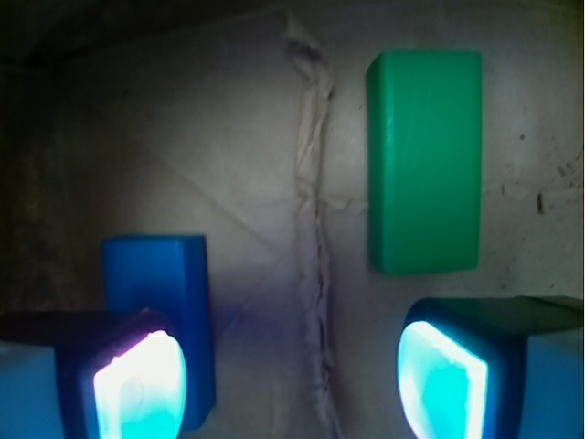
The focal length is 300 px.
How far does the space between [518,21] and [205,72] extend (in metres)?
0.113

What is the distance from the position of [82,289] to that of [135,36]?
0.100 meters

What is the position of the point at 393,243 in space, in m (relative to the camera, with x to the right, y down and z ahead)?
(0.035, 0.006, 0.091)

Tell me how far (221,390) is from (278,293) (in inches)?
1.77

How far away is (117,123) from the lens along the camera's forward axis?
0.367 feet

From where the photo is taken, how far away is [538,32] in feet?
0.303

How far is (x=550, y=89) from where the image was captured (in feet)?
0.308

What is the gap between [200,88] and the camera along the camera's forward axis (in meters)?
0.109

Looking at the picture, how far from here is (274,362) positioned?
0.110m

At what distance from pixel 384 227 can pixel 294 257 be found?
3.4 cm

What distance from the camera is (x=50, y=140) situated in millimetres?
115

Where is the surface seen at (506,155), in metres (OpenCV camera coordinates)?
(0.078, -0.023, 0.098)

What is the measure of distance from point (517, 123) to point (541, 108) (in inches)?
0.42

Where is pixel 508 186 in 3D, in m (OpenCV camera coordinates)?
(0.079, -0.013, 0.098)

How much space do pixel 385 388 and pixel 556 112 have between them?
4.52 inches

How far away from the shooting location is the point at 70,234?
11.7 centimetres

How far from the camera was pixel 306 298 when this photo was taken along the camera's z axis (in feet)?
0.356

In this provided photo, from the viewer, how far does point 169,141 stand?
112mm
